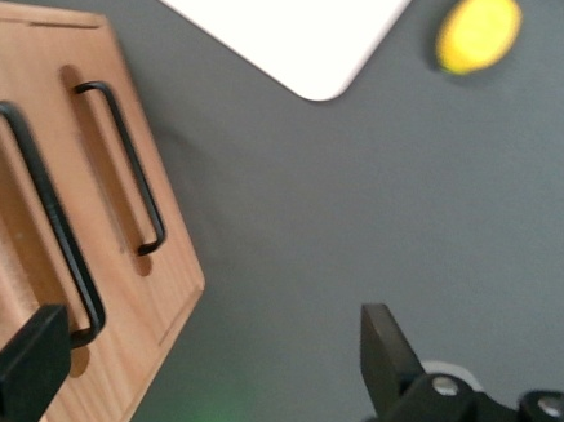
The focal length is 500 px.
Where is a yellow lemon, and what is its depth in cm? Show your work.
Pixel: (480, 29)
Opposite edges: (453, 8), (502, 56)
Size in the image = √((502 - 453)² + (56 - 8)²) = 69 px
Real size ≈ 6.4 cm
Depth = focal length × real size / size in the image = 500 × 6.4 / 69 = 46.4 cm
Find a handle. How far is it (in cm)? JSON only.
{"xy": [81, 336], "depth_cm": 32.0}
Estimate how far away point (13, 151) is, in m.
0.340
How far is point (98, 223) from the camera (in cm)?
41.4
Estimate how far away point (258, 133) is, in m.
0.558
